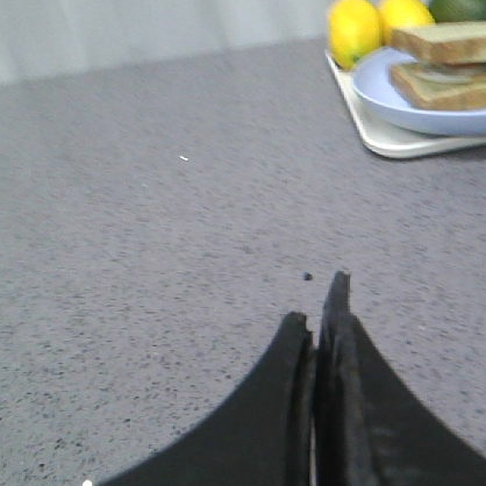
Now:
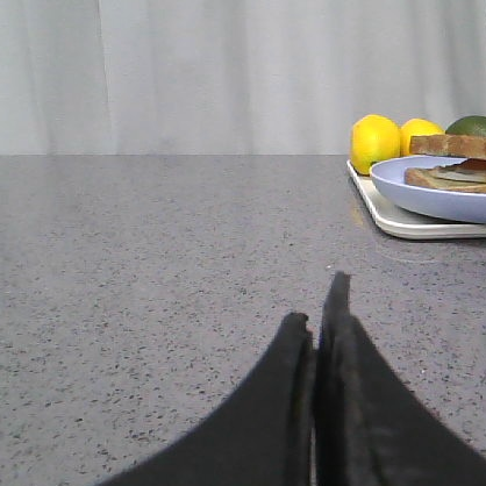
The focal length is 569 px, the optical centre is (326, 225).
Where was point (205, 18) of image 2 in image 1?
out of view
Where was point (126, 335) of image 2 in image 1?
[149, 320]
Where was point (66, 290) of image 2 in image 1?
[82, 270]
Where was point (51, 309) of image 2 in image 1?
[75, 297]
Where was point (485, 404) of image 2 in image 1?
[480, 359]
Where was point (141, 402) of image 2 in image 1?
[179, 396]
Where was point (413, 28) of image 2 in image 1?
out of view
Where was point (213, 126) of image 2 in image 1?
[181, 26]
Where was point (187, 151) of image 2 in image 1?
[160, 57]
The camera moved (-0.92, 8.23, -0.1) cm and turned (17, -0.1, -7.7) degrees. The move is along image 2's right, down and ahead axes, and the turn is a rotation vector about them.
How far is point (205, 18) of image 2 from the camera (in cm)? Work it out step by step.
Same point in image 1: out of view, so can't triangulate
Estimated depth ~ 72.0 cm
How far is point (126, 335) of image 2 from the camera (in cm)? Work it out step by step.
Same point in image 1: (149, 320)
Lens distortion: small
Corrected for the turn = (149, 320) rotated by (-17, 0.1, 7.7) degrees = (109, 479)
Disparity in y = 479 - 335 = 144 px
Pixels from centre = 479 - 225 = 254 px
Depth = (focal length * move down - pixels from centre * move ahead) / disparity = (569 * 8.23 - 254 * (-0.1)) / 144 = (4682.87 - (-25.4)) / 144 = 4708.27 / 144 = 32.7 cm
